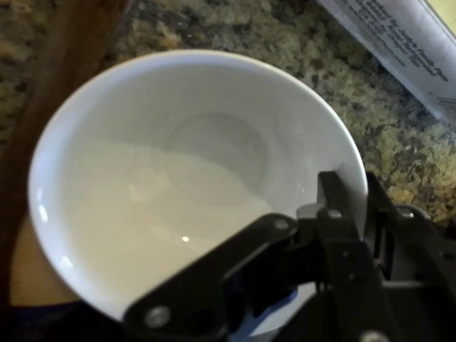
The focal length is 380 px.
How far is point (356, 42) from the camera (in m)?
0.21
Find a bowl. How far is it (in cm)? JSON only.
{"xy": [187, 146], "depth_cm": 18.1}
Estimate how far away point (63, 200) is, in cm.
14.7
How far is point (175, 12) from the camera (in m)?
0.17
